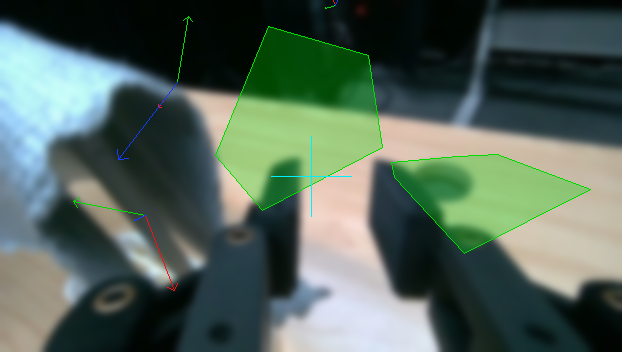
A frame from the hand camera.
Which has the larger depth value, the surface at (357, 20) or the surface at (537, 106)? Looks like the surface at (357, 20).
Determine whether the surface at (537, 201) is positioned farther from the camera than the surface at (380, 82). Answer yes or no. no
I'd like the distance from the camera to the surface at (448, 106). Depth: 146 centimetres.
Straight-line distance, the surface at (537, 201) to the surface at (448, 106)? They're about 134 centimetres apart.
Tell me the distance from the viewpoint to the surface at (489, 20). Somewhere near 121 centimetres.
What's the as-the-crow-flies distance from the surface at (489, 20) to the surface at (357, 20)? Looks like 76 centimetres.
